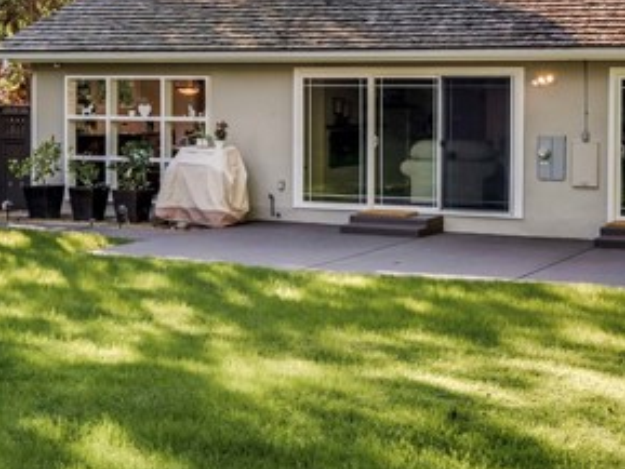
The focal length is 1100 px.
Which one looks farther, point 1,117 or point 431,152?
point 1,117

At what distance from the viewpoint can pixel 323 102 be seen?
16357 millimetres

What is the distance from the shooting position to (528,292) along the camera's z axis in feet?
34.2

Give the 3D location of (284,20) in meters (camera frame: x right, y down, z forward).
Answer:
(-0.43, -3.30, 16.87)

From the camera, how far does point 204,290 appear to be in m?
10.7

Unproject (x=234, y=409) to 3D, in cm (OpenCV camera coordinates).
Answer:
(-43, 99, 642)

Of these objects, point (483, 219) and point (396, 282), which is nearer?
point (396, 282)

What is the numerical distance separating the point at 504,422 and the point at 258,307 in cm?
398

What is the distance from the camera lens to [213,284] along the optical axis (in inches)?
435

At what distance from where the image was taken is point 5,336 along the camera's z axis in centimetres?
849

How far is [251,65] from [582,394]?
1105 cm

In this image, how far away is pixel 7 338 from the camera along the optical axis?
27.6 feet

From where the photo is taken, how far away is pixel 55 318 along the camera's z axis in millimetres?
9230

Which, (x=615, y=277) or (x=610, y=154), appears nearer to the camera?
(x=615, y=277)

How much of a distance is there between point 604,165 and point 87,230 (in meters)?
7.29

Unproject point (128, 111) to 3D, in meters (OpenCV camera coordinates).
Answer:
(-2.92, -1.99, 17.92)

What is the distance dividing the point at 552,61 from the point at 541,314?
612cm

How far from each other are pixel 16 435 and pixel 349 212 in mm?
10548

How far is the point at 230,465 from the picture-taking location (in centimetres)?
546

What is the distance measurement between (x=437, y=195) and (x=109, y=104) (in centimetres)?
581

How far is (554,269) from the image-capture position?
1199 centimetres

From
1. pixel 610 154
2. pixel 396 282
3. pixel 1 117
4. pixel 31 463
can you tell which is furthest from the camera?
pixel 1 117

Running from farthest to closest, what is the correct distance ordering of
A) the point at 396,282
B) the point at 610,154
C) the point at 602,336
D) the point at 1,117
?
the point at 1,117
the point at 610,154
the point at 396,282
the point at 602,336
